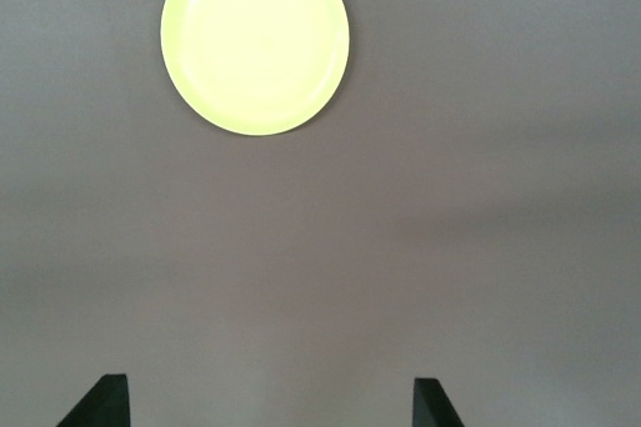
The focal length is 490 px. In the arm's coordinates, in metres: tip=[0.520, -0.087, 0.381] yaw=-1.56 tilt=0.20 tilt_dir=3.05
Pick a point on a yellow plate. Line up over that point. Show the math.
Yellow plate: pixel (253, 21)
Where the gripper would land: (301, 161)
Error right in the picture ≈ -0.046 m
Error up in the picture ≈ 0.143 m
Picture right, in the arm's axes = (cos(yaw), sin(yaw)) = (cos(-1.56), sin(-1.56)) = (0.011, -1.000)
Picture up, in the arm's axes = (-sin(yaw), cos(yaw)) = (1.000, 0.011)
Move = error right × picture right + error up × picture up = -0.046 × (0.011, -1.000) + 0.143 × (1.000, 0.011) = (0.142, 0.048) m
Target = tip + move = (0.520, -0.087) + (0.142, 0.048) = (0.662, -0.039) m
Distance to move = √(0.142² + 0.048²) = 0.150 m
Lined up to begin with (within 0.02 m)? 0.150 ≥ 0.02, so no
